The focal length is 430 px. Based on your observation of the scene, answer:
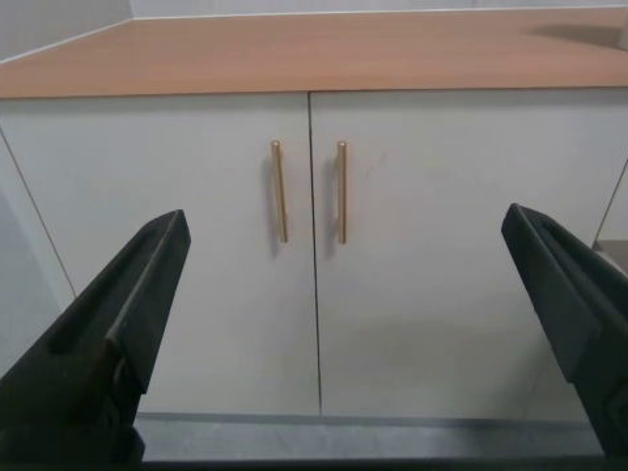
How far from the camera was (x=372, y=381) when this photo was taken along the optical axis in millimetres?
804

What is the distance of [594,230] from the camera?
59.4 centimetres

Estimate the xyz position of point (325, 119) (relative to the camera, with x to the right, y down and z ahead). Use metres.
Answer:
(0.013, -0.140, 0.518)

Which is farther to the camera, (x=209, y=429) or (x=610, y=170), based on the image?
(x=209, y=429)

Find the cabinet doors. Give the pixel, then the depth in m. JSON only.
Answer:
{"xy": [305, 249], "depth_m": 0.632}

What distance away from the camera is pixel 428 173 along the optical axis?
553 mm

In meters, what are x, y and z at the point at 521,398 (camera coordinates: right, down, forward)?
(0.401, 0.315, 0.814)

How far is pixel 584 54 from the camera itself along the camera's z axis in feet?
1.781

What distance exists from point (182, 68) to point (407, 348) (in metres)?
0.564

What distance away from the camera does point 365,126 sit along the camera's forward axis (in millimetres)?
520

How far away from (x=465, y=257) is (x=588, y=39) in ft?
1.211

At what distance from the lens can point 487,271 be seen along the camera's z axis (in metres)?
0.643

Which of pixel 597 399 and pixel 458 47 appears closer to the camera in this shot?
pixel 597 399

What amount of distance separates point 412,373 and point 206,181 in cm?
50.9

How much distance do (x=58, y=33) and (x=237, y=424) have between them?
84.1cm

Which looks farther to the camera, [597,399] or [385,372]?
[385,372]

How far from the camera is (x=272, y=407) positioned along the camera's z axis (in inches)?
34.01

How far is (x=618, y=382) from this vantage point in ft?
0.258
